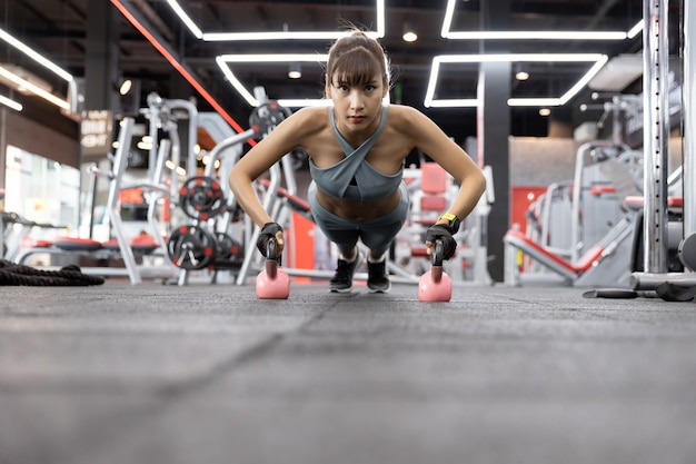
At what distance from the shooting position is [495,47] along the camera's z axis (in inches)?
273

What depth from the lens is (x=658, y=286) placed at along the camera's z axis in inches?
78.1

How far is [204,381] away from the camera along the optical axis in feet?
1.65

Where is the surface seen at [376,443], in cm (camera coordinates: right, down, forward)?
(2, 13, 38)

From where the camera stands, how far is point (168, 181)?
6.69 metres

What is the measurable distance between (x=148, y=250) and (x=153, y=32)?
3111 mm

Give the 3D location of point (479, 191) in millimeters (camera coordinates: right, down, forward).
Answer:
(372, -113, 1754)

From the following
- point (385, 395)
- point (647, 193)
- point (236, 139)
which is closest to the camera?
point (385, 395)

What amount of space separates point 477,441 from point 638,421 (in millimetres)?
126

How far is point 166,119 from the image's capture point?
189 inches

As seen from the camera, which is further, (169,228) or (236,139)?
(169,228)

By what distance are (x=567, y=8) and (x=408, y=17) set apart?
2186 millimetres

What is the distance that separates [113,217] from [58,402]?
3916 mm

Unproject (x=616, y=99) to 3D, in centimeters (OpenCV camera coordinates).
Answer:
(260, -128, 601)

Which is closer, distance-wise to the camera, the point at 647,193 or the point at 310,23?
the point at 647,193

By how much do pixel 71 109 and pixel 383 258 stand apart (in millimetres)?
5557

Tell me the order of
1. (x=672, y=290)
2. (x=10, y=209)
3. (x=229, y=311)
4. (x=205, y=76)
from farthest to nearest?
(x=205, y=76) → (x=10, y=209) → (x=672, y=290) → (x=229, y=311)

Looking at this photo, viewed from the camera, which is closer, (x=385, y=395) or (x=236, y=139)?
(x=385, y=395)

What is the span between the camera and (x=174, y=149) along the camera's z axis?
206 inches

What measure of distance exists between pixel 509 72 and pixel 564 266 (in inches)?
109

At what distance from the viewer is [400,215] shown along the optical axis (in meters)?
2.21

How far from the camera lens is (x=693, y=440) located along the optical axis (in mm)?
394

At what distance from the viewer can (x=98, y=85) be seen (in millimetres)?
7293
